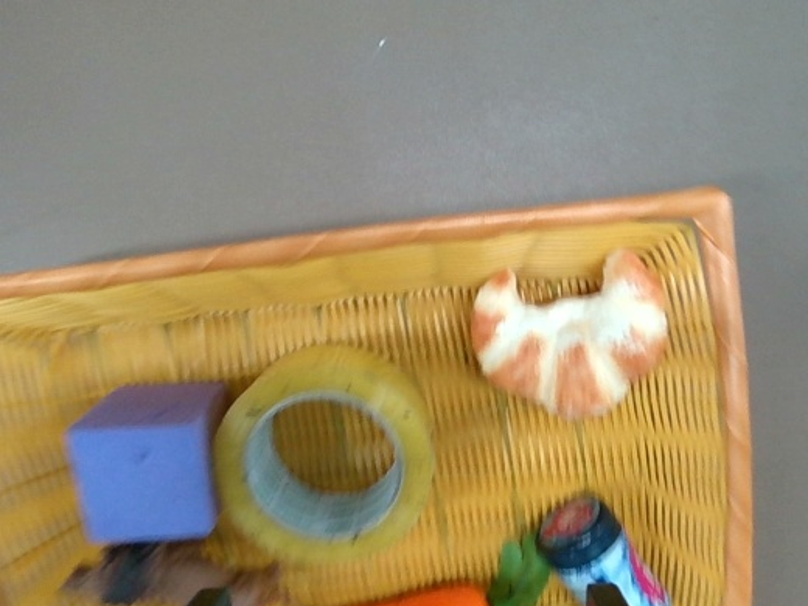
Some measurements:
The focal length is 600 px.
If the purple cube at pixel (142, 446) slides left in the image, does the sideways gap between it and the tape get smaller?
no
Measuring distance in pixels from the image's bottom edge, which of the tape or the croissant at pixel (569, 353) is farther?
the croissant
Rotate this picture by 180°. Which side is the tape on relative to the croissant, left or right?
right
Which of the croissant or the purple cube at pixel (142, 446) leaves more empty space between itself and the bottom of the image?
the croissant
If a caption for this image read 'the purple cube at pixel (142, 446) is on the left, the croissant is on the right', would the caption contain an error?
no
